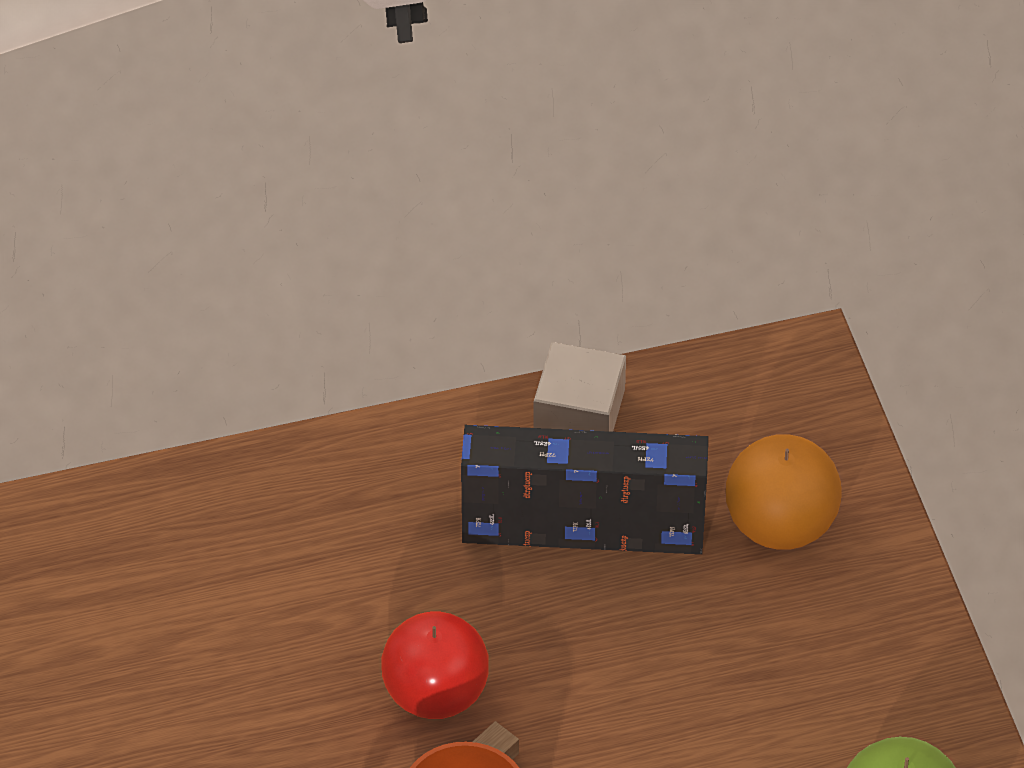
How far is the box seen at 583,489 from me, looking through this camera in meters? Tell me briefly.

2.75 m, roughly.

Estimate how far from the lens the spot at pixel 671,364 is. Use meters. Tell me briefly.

It's about 2.90 m away.

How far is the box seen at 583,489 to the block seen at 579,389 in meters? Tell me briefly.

Close to 0.11 m.

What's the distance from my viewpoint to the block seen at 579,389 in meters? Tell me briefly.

Approximately 2.84 m.

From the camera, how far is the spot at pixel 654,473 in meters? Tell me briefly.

2.73 m, roughly.

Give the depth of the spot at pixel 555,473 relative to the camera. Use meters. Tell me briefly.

Close to 2.73 m.

